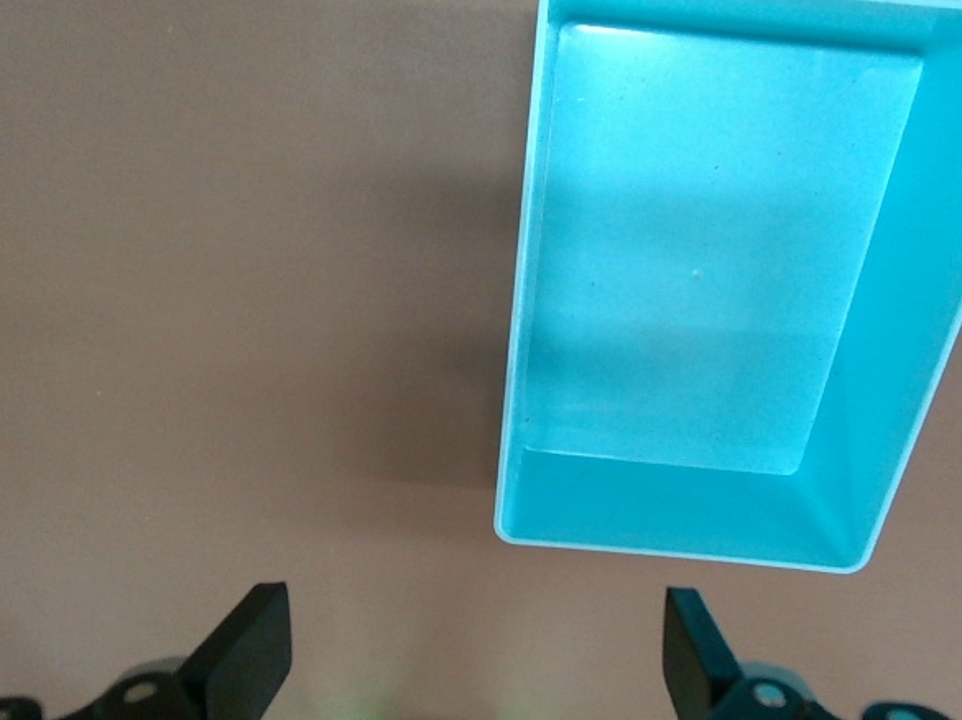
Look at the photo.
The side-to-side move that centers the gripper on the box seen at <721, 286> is 15 centimetres to the right.
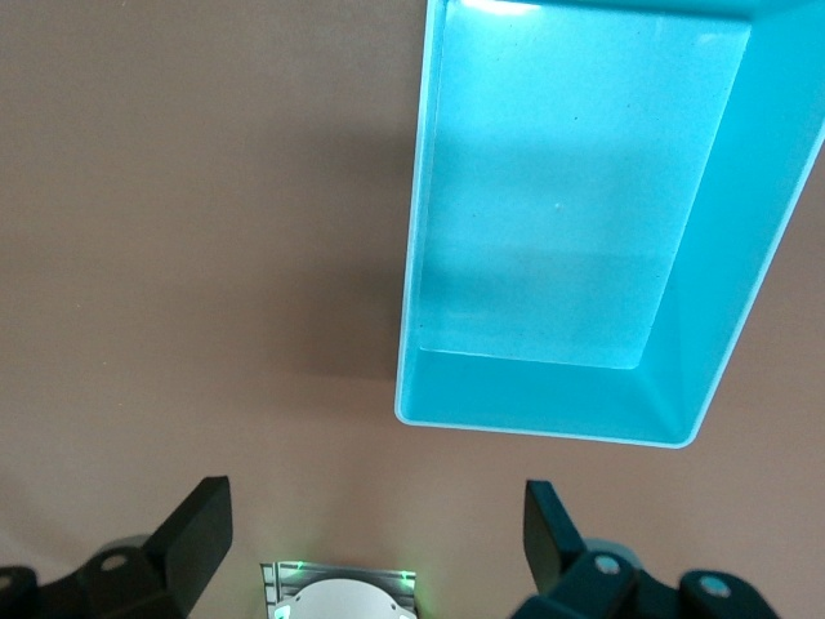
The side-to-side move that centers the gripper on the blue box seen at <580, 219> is 15 centimetres to the right.
